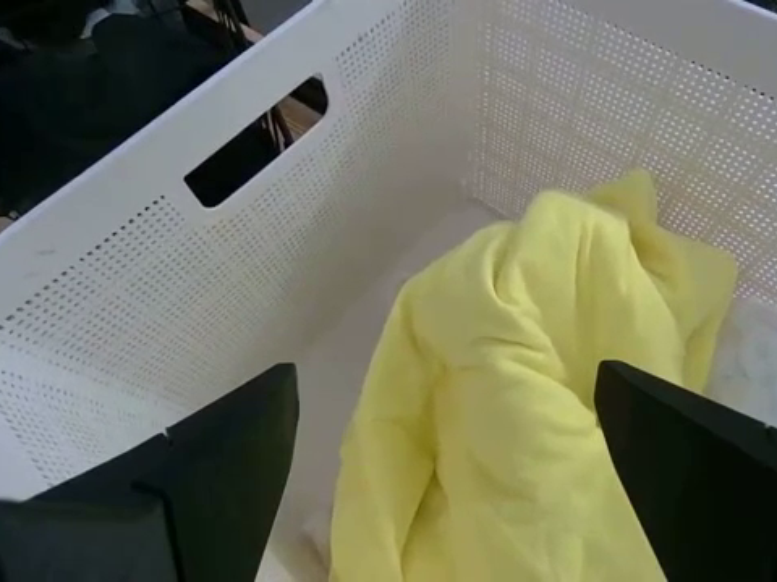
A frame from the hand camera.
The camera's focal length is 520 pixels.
Along the tool axis, the white cloth at column 761, row 364 sits beyond the tool tip by 115 mm.
The distance separating the neon yellow cloth at column 528, row 372 from the fingertips is 109 mm.
